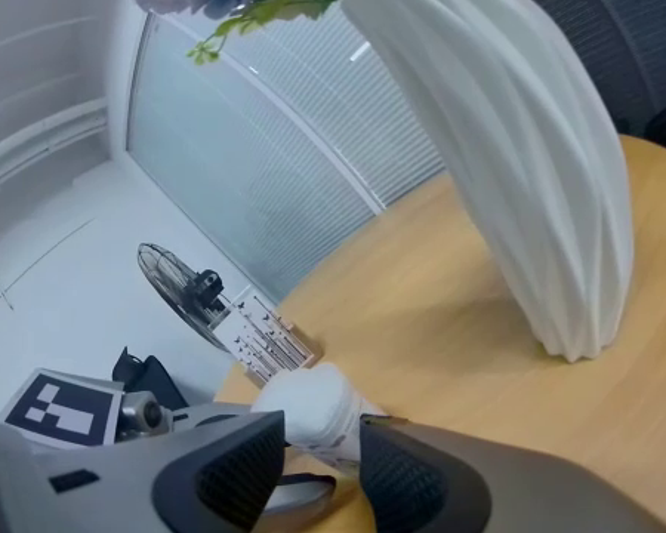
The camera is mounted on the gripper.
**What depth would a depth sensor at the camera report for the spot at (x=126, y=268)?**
around 1229 mm

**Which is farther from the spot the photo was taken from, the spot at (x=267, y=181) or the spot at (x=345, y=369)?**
the spot at (x=267, y=181)

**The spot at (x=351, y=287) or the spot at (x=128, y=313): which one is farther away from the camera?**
the spot at (x=128, y=313)

